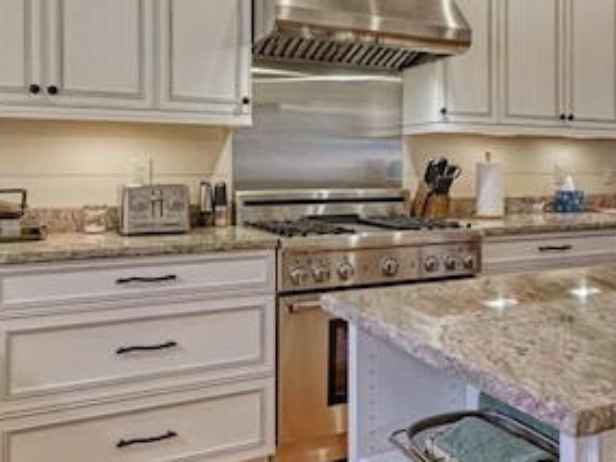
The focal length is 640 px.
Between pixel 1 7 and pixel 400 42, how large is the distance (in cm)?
153

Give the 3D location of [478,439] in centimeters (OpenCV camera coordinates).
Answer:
(29, 35, 110)

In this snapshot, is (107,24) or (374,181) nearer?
(107,24)

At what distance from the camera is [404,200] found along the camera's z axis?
3388 millimetres

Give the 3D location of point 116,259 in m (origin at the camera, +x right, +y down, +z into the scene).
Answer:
(-0.64, 0.09, 2.25)

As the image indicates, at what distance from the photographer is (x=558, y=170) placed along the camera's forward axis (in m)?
3.83

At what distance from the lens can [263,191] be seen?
3026 mm

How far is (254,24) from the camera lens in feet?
8.83

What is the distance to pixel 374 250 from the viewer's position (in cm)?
259

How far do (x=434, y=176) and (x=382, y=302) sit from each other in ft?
6.92

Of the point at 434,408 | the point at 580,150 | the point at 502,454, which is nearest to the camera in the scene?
the point at 502,454

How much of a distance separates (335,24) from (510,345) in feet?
6.08

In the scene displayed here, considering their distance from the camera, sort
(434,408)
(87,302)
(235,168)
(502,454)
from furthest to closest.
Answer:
(235,168), (87,302), (434,408), (502,454)

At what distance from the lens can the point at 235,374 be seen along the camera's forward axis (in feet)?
8.03

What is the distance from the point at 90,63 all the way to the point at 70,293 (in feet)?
2.84

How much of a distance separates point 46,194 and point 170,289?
0.78 meters

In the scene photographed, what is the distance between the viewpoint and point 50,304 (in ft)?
7.18

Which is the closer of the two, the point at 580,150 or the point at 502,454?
the point at 502,454

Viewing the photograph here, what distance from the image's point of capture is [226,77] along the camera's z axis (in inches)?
104

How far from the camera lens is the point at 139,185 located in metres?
2.71

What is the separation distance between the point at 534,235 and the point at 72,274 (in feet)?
6.54

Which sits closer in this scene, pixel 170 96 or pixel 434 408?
pixel 434 408

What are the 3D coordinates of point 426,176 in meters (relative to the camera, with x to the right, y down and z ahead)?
(0.64, -0.30, 3.38)
